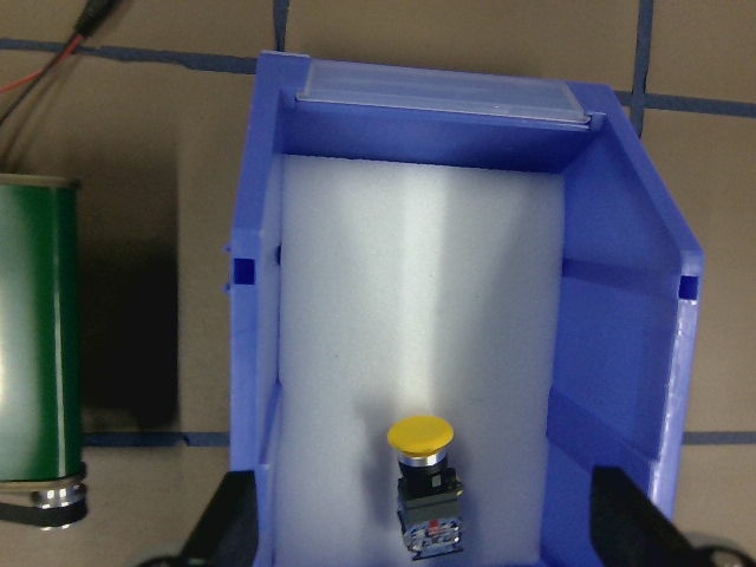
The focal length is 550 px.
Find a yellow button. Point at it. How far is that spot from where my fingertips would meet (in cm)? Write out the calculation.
Where the fingertips would meet: pixel (420, 481), depth ~ 16.0 cm
Yellow button: pixel (421, 436), depth ~ 31.9 cm
Ahead = object depth - fingertip depth = 31.9 - 16.0 = 15.9 cm
Right of the fingertips ~ 1.2 cm
Down from the fingertips ~ 3.1 cm
Total distance = sqrt(ahead**2 + right**2 + down**2) = sqrt(15.9**2 + 1.2**2 + 3.1**2) = 16.2 cm
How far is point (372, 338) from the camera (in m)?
0.33
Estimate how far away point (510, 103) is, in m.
0.30
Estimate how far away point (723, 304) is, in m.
0.39
